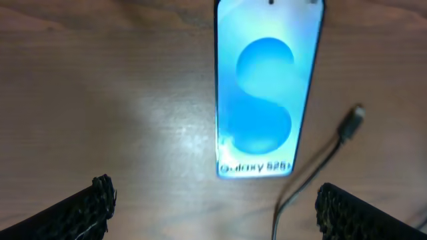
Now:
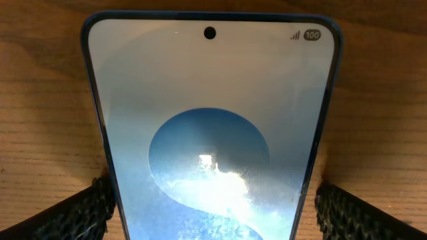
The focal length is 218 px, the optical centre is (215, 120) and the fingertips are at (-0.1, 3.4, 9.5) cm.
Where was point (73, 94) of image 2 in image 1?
[199, 36]
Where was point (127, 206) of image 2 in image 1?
[219, 99]
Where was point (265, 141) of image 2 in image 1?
[292, 54]
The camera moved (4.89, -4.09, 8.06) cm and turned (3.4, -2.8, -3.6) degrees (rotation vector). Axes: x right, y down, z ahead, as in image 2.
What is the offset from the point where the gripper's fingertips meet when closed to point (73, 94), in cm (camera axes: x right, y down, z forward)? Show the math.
Match in image 1: (199, 36)
Lens distortion: small
Corrected for the turn = (199, 36) rotated by (-3.4, 2.8, 3.6) degrees = (215, 50)
Shift in x = 215 - 73 = 142 px
Pixels from centre = 215 - 215 = 0 px
Depth = (focal length · move right - pixels from centre · move ahead) / shift = (218 · 4.89 - 0 · 8.06) / 142 = (1066.02 - 0) / 142 = 1066.02 / 142 = 7.5 cm
Right of the camera = (x - centre x) · depth / focal length = (73 - 215) · 7.5 / 218 = -4.9 cm
Down from the camera = (y - centre y) · depth / focal length = (94 - 120) · 7.5 / 218 = -0.9 cm
From the fingertips = (right, down, depth) - fingertips = (-4.9, -0.9, 7.5) - (-0.1, 3.4, 9.5) = (-4.8, -4.3, -2.0) cm
If I closed now, would that point be between the fingertips? no
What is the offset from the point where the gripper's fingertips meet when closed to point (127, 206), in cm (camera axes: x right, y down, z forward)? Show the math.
Match in image 1: (219, 99)
Lens distortion: small
Corrected for the turn = (219, 99) rotated by (-3.4, 2.8, 3.6) degrees = (231, 113)
Shift in x = 231 - 127 = 104 px
Pixels from centre = 231 - 215 = 16 px
Depth = (focal length · move right - pixels from centre · move ahead) / shift = (218 · 4.89 - 16 · 8.06) / 104 = (1066.02 - 128.96) / 104 = 937.06 / 104 = 9.0 cm
Right of the camera = (x - centre x) · depth / focal length = (127 - 215) · 9.0 / 218 = -3.6 cm
Down from the camera = (y - centre y) · depth / focal length = (206 - 120) · 9.0 / 218 = 3.6 cm
From the fingertips = (right, down, depth) - fingertips = (-3.6, 3.6, 9.0) - (-0.1, 3.4, 9.5) = (-3.5, 0.2, -0.5) cm
If I closed now, would that point be between the fingertips? maybe
